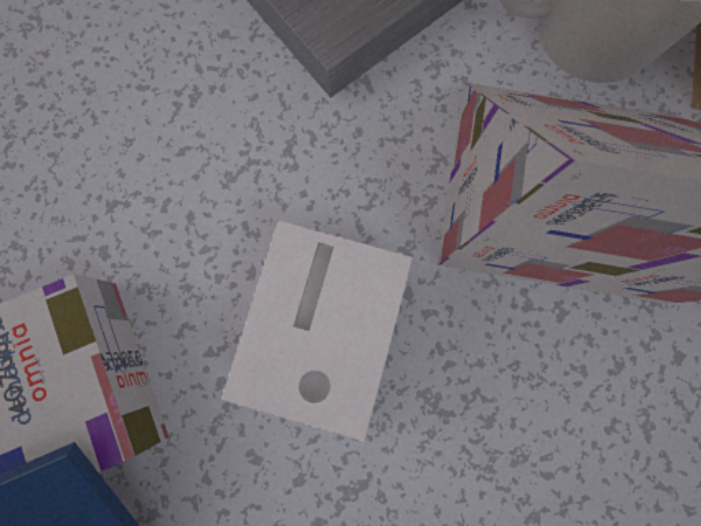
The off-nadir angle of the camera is 9 deg.
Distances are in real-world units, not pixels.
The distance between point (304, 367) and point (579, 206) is 5.5 inches.
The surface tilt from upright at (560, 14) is 3 deg.
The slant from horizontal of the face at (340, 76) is 90 deg.
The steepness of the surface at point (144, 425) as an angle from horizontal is 90 deg.
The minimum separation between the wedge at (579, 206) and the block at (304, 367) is 1.0 inches.
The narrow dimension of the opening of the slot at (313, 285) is 0.3 inches.
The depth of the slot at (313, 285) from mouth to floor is 0.3 inches.
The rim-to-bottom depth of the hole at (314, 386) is 0.4 inches.
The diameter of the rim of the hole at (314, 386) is 0.6 inches.
